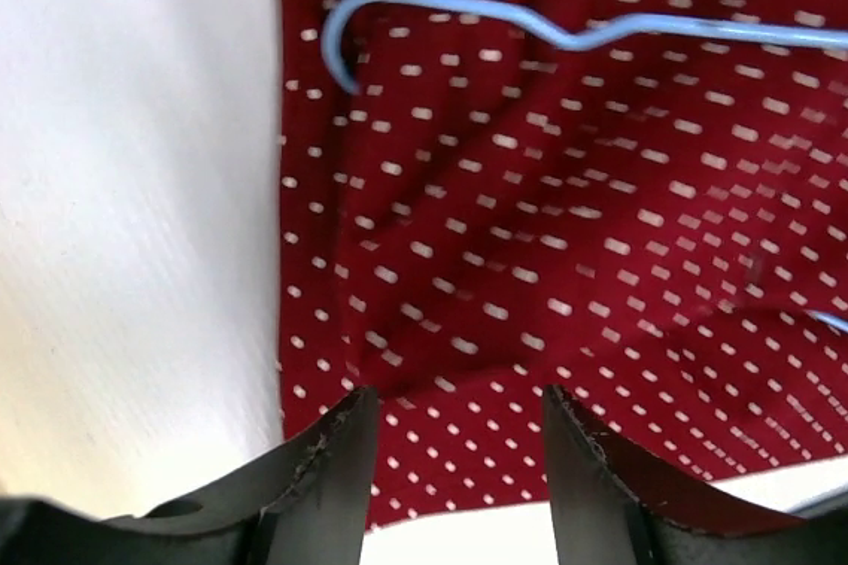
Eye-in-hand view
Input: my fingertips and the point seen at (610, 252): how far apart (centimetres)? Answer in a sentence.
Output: The gap is 7.8 cm.
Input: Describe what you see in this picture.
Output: A dark red fabric with small white dots lies in soft folds on a white surface. A thin light blue cord or wire-like piece runs across the top, and a bit more blue shows at the right edge. Two dark gripper fingers reach in from the bottom.
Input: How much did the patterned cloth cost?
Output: The photo can't show what the cloth cost.
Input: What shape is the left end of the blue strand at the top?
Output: It is curved like a hook.
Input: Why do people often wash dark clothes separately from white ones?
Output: To keep dye from staining the whites.
